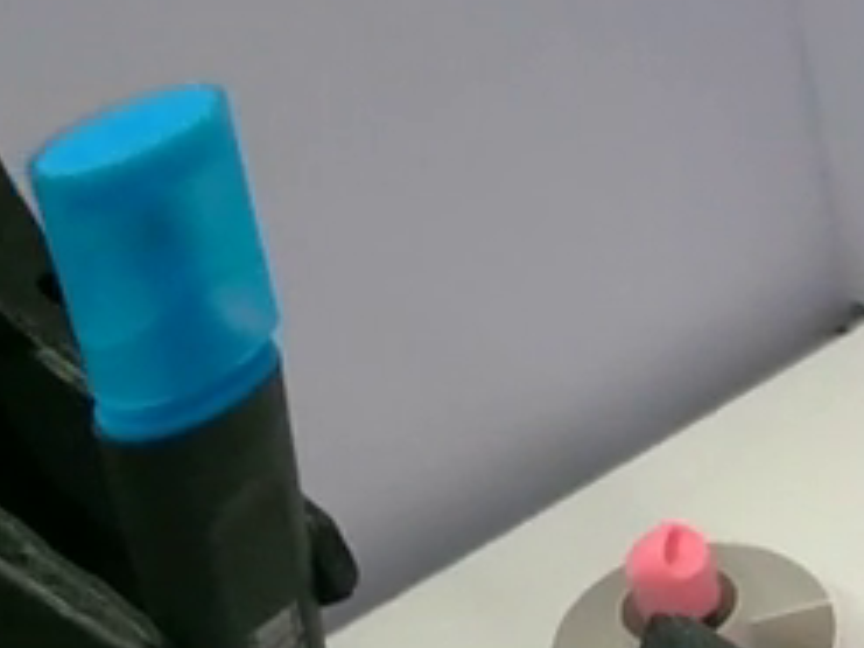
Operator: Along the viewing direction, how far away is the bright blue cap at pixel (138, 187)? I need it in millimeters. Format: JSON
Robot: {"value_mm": 148}
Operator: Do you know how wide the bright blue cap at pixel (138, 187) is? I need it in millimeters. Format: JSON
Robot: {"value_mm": 24}
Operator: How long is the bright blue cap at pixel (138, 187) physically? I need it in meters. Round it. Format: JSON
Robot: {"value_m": 0.04}
